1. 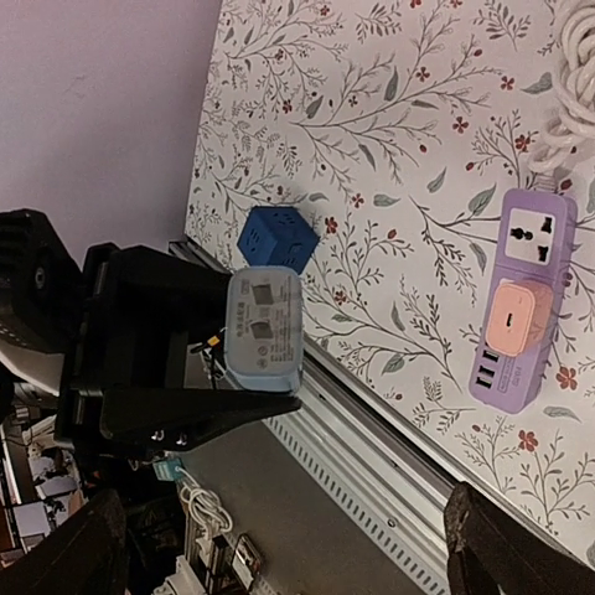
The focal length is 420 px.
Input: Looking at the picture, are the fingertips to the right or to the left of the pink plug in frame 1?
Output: left
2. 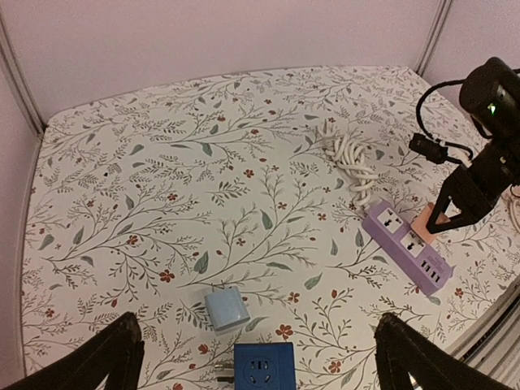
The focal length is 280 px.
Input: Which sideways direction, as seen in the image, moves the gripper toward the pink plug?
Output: right
